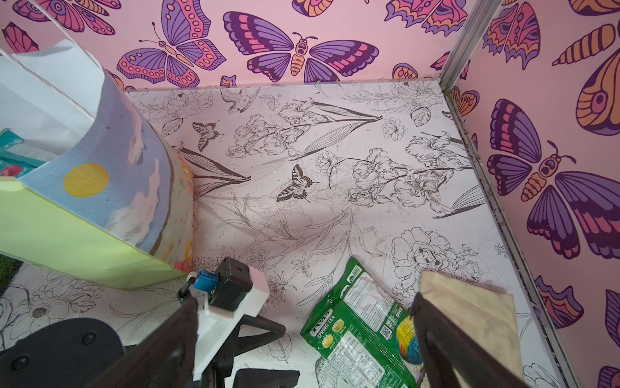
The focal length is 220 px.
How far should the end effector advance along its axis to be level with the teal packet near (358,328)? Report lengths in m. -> ~0.125 m
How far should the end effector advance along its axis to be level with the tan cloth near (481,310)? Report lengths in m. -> ~0.150 m
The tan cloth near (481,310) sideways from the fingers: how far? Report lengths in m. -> 0.255 m to the right
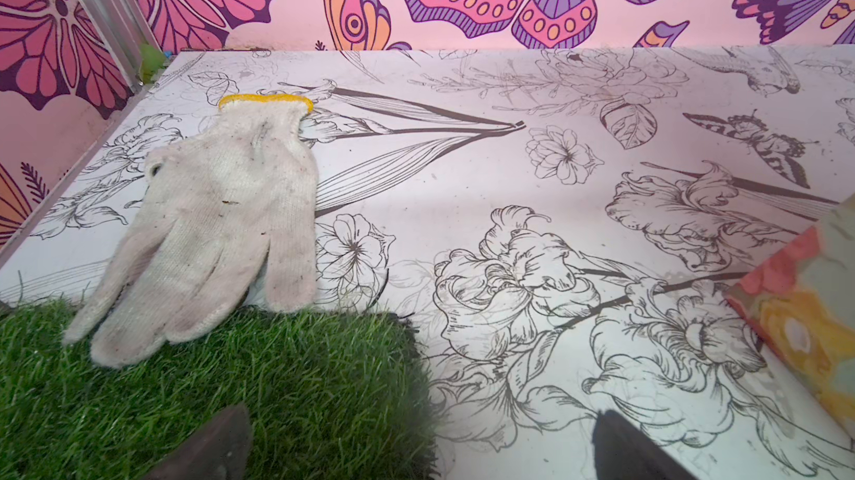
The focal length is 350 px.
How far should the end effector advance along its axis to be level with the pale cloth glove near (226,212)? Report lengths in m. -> ~0.144 m
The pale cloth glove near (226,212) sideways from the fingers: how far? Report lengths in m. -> 0.124 m to the left
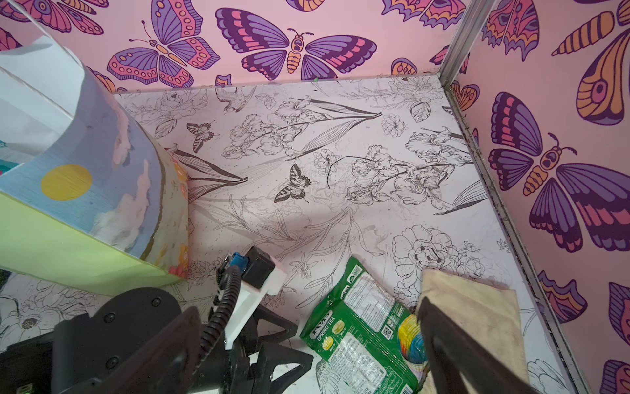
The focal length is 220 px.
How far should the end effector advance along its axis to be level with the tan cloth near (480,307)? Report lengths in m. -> ~0.155 m
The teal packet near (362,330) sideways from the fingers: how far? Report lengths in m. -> 0.068 m to the right
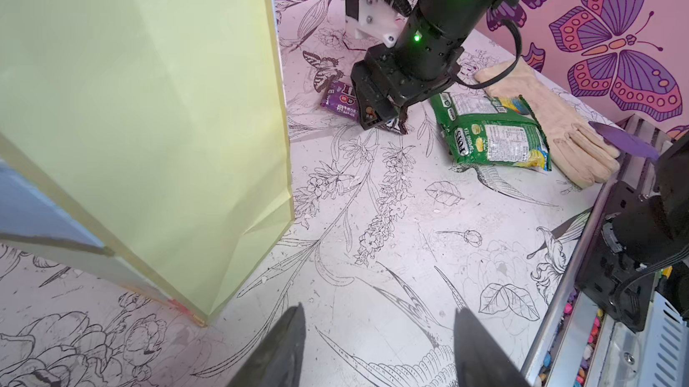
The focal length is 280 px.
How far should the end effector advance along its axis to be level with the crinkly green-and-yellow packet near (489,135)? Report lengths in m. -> ~0.289 m
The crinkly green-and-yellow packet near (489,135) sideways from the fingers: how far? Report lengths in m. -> 0.146 m to the right
